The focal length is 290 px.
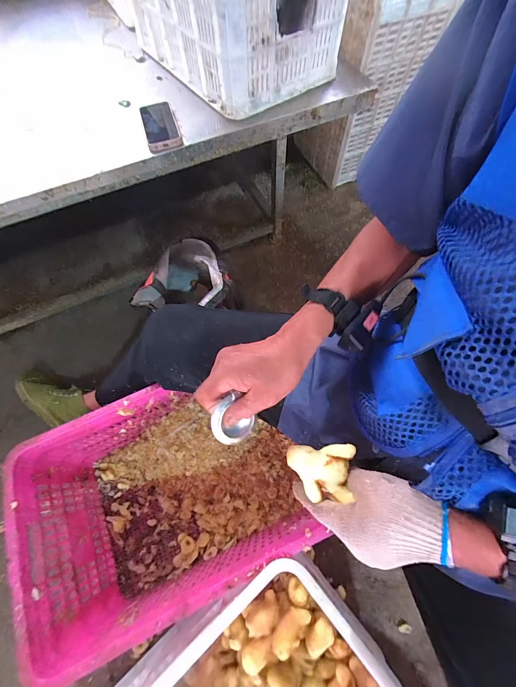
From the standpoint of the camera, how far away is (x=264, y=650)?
1.311ft

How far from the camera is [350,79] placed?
732 mm

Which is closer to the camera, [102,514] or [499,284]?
[499,284]

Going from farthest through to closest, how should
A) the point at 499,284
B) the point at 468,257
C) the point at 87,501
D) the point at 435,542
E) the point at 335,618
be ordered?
1. the point at 87,501
2. the point at 335,618
3. the point at 435,542
4. the point at 468,257
5. the point at 499,284

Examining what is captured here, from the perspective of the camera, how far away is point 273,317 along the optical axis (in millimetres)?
515

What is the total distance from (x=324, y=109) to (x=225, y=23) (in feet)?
0.923

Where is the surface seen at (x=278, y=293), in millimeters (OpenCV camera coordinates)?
(64, -159, 912)

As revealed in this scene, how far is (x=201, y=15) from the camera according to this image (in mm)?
539

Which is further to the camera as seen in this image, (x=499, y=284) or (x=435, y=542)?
(x=435, y=542)

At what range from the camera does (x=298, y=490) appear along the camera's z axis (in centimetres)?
37.3

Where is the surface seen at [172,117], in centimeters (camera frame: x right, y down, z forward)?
(-19.8, -52.3, 66.3)

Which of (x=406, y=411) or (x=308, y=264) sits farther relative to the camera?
(x=308, y=264)

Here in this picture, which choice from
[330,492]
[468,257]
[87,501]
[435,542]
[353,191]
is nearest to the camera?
[468,257]

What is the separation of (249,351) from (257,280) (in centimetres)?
61.9

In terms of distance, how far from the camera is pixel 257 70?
61.7 cm

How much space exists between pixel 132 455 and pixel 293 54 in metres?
1.004

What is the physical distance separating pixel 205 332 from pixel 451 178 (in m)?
0.367

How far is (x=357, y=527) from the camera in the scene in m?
0.294

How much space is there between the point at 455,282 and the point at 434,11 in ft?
3.175

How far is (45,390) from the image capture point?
0.725 meters

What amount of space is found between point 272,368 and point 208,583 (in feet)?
1.225

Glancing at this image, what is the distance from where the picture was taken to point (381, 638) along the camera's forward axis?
0.589 m

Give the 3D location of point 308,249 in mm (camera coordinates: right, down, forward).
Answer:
(172, -322, 983)
